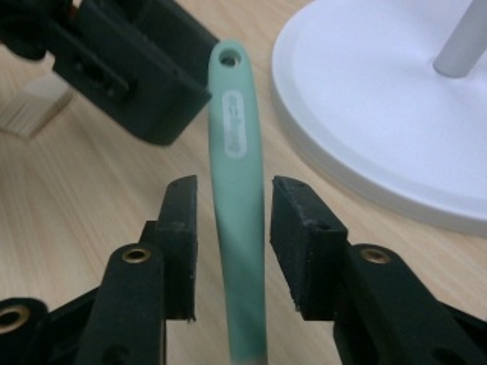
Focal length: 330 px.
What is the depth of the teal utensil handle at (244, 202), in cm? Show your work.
Physical size ≈ 1.3 cm
Edge pixels: (213, 204), (263, 201)
Apparent size = sqrt((263 - 213)^2 + (204 - 201)^2) = 50 px
Distance from the camera = focal length * physical size / apparent size = 330 * 1.3 / 50 = 8.6 cm
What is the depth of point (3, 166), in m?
0.190
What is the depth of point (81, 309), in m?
0.062
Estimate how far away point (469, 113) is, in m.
0.174
